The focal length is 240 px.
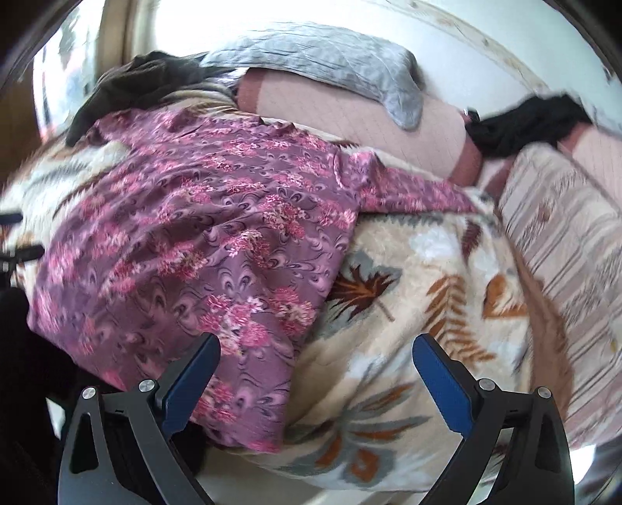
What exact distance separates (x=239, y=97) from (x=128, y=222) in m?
0.589

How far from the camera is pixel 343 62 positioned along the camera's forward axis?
17.09 inches

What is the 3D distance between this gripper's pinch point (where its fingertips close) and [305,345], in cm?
10.8

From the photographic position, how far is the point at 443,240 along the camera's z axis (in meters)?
0.372

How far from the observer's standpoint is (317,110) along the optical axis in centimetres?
57.6

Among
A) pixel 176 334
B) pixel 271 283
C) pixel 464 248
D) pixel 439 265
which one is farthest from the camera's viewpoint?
pixel 464 248

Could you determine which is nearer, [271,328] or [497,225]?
[271,328]

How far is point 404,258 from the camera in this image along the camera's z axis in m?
0.342

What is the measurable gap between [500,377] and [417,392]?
0.161 metres

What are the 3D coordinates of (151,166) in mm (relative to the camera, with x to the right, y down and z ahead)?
(-283, -174, 322)

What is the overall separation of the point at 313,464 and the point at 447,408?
18.3 centimetres

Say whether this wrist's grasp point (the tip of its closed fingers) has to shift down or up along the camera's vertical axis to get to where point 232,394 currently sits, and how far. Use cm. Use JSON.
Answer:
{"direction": "down", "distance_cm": 7.2}

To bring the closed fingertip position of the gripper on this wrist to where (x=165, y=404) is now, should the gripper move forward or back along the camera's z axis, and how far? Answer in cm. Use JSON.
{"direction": "back", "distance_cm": 7.2}

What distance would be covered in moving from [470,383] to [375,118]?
2.203 feet

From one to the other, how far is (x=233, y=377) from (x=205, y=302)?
80 mm

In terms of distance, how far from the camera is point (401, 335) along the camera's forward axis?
0.247 meters

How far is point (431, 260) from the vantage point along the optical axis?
1.106 ft

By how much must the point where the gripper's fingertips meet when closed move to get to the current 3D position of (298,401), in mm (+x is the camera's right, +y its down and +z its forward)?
(-15, 90, 70)

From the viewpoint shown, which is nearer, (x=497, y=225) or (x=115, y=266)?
(x=115, y=266)

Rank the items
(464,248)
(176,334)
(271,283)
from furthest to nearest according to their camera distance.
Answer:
(464,248) → (271,283) → (176,334)

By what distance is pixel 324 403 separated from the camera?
20.2 centimetres

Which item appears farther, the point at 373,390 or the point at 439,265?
the point at 439,265

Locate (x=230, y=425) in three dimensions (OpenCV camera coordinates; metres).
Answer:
(-0.070, 0.132, 0.160)

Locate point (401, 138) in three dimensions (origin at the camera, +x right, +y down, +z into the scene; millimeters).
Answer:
(245, -358, 571)

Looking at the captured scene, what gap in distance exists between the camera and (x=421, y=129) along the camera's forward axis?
0.542 m

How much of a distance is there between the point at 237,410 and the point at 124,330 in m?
0.126

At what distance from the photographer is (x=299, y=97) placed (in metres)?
0.560
